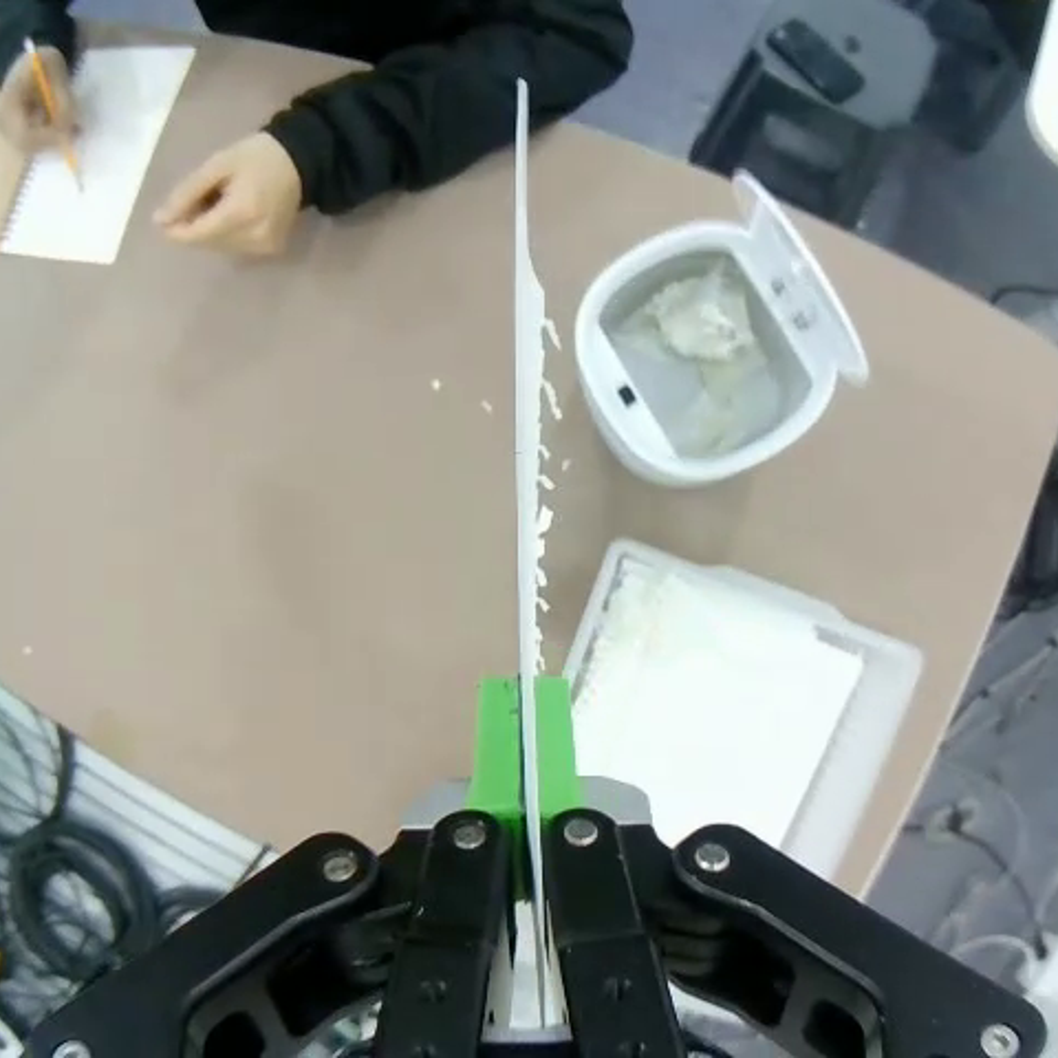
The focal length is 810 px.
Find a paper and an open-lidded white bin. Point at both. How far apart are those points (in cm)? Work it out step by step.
Paper: pixel (124, 87), depth ~ 53.9 cm
Open-lidded white bin: pixel (688, 419), depth ~ 51.6 cm
Gap across the image ~ 57.9 cm
Depth gap = 53.9 - 51.6 = 2.3 cm
Distance = sqrt(gap across the image**2 + depth gap**2) = sqrt(57.9**2 + 2.3**2) = 57.9 cm
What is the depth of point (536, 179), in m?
0.545
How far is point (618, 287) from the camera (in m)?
0.423
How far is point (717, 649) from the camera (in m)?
0.540
